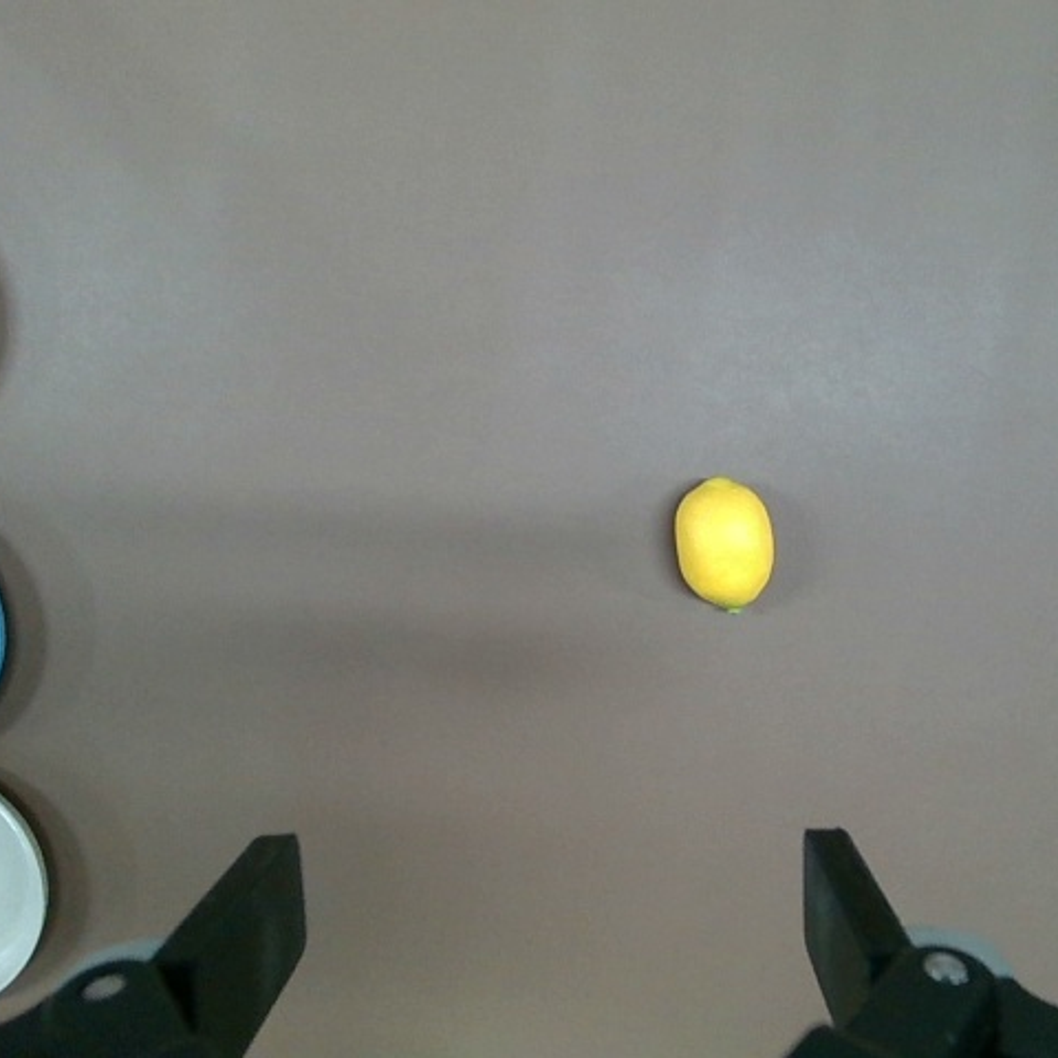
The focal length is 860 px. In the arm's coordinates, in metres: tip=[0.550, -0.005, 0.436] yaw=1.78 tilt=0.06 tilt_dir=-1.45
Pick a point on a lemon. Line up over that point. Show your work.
Lemon: at (721, 519)
Going straight down, the gripper lands at: (628, 548)
Gap right in the picture ≈ 0.061 m
Gap up in the picture ≈ 0.024 m
Picture right, in the arm's axes = (cos(yaw), sin(yaw)) = (cos(1.78), sin(1.78)) = (-0.208, 0.978)
Picture up, in the arm's axes = (-sin(yaw), cos(yaw)) = (-0.978, -0.208)
Move = gap right × picture right + gap up × picture up = 0.061 × (-0.208, 0.978) + 0.024 × (-0.978, -0.208) = (-0.036, 0.055) m
Target = tip + move = (0.550, -0.005) + (-0.036, 0.055) = (0.514, 0.050) m
Length of the move = √((-0.036)² + 0.055²) = 0.066 m
Already lined up (within 0.02 m)? 0.066 ≥ 0.02, so no
